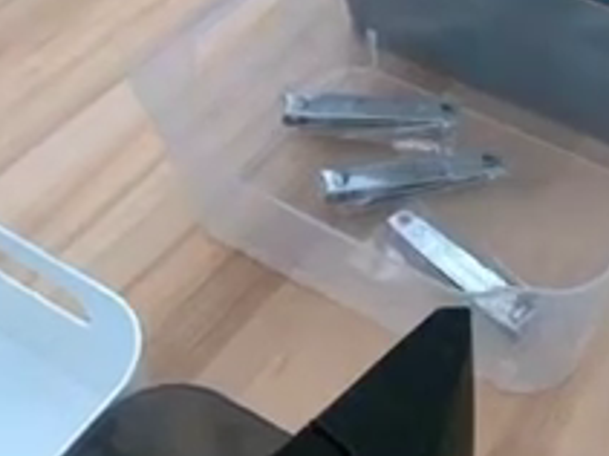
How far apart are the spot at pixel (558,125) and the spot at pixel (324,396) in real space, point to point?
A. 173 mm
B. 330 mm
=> A
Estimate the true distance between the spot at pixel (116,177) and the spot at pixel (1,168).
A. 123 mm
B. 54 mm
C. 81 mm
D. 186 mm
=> B
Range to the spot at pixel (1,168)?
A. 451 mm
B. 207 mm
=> A
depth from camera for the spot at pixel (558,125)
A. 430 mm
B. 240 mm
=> A
